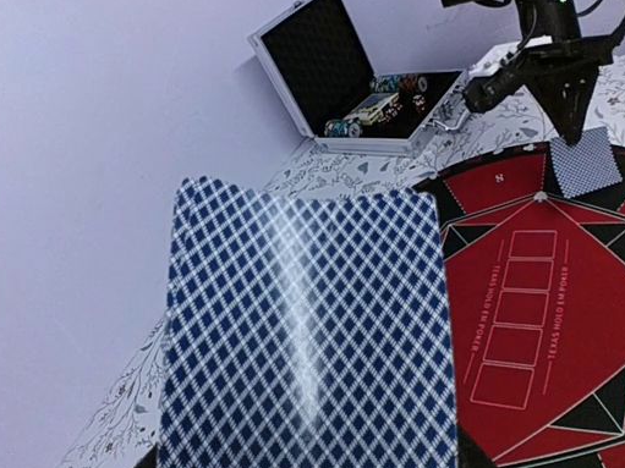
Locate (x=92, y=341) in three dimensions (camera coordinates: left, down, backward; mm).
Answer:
(314, 155, -527)

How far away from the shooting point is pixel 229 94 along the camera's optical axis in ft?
2.205

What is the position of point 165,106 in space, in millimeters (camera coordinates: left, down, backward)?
(224, -193, -591)

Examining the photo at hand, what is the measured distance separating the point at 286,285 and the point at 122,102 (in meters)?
0.561

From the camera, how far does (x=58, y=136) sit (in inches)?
18.74

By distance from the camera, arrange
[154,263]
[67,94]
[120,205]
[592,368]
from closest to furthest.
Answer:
[592,368] < [67,94] < [120,205] < [154,263]

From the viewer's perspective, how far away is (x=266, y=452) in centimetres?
7.0

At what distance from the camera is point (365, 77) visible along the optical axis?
2.495 ft

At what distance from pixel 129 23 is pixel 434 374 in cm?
63.8

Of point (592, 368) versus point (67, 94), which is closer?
point (592, 368)

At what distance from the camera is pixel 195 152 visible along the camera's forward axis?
63.6 centimetres

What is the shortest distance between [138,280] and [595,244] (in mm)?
580

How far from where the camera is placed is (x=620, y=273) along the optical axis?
0.968 feet

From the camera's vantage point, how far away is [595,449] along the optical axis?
21.8 centimetres

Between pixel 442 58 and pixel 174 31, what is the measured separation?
51.4 cm

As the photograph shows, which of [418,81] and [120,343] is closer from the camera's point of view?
[120,343]

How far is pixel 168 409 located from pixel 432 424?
0.163 feet

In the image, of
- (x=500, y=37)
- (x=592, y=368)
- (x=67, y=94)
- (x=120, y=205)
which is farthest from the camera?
(x=500, y=37)

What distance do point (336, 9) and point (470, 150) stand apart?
363mm

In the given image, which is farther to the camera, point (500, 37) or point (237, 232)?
point (500, 37)

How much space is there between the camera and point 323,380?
78 mm

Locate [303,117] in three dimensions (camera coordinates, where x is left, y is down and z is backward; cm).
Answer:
(1.5, -19.7, -69.1)

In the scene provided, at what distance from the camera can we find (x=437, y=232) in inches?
3.72
